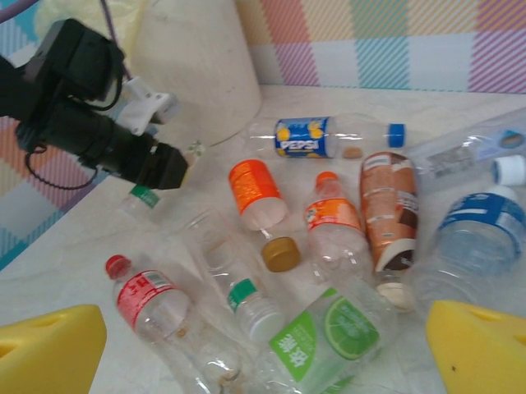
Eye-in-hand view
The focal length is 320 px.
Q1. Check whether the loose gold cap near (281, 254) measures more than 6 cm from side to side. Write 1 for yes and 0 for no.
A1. 0

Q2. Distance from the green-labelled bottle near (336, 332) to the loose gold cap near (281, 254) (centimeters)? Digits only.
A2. 10.8

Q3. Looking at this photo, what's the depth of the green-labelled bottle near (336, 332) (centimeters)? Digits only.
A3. 24.8

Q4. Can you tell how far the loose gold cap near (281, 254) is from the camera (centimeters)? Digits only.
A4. 33.9

